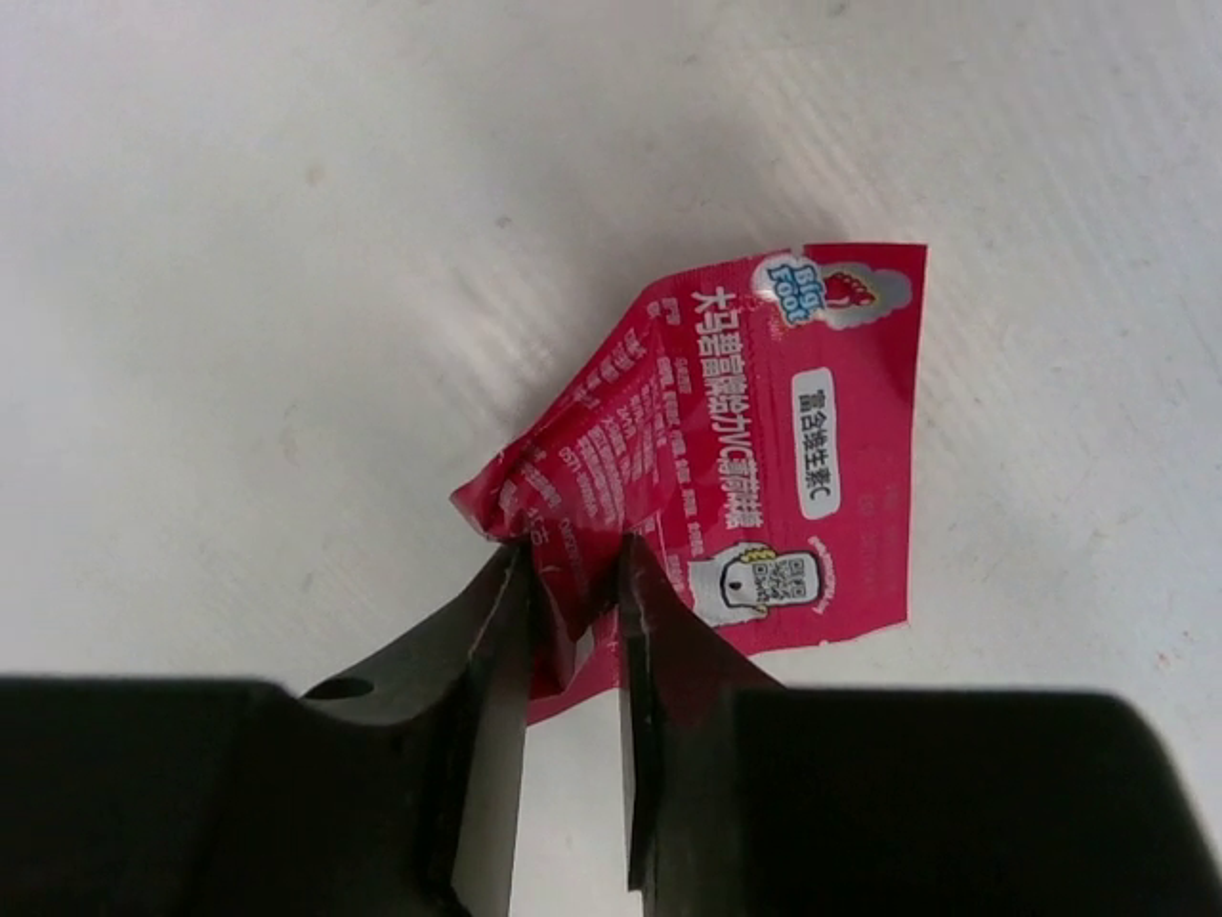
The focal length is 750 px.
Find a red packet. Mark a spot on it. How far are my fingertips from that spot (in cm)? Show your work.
Where the fingertips would meet: pixel (579, 553), depth ≈ 14.9 cm
Red packet: pixel (736, 425), depth ≈ 13.4 cm
Ahead = object depth − fingertip depth = 13.4 − 14.9 = -1.5 cm
Right of the fingertips ≈ 2.8 cm
Down from the fingertips ≈ -2.5 cm
Straight-line distance = √(ahead² + right² + down²) = √((-1.5)² + 2.8² + (-2.5)²) = 4.0 cm
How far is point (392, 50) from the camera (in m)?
0.14
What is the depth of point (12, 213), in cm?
15.2
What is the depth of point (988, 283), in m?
0.14
